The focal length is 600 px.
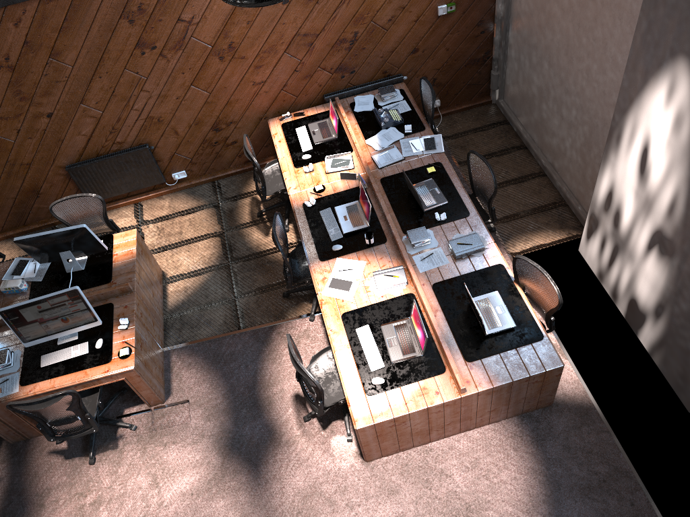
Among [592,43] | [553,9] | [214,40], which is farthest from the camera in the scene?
[214,40]

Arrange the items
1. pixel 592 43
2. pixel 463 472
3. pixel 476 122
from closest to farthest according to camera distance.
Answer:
pixel 463 472, pixel 592 43, pixel 476 122

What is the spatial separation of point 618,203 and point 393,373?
2.42 metres

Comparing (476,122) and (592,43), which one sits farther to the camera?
(476,122)

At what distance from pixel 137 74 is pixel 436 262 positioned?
3864 mm

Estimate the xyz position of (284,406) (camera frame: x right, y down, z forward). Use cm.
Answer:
(-58, 141, 566)

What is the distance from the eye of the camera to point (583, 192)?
640cm

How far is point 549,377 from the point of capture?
4844 mm

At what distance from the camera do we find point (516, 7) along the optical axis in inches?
264

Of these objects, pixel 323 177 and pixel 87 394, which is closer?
pixel 87 394

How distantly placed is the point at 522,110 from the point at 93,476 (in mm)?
6187

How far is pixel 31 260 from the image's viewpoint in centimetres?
629

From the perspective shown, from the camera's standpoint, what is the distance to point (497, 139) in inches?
297

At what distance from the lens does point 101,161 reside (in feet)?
23.4

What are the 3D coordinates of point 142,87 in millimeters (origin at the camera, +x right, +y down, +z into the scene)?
(-2259, -1906, 6667)

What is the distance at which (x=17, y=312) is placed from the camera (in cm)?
523

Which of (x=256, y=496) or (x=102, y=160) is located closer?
(x=256, y=496)

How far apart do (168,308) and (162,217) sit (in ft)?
4.79

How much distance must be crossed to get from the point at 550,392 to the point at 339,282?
81.1 inches

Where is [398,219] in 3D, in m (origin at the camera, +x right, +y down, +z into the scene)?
(0.53, -0.39, 5.94)

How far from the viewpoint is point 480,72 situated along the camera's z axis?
301 inches

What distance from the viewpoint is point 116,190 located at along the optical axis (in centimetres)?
749

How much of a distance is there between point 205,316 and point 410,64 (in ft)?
12.7
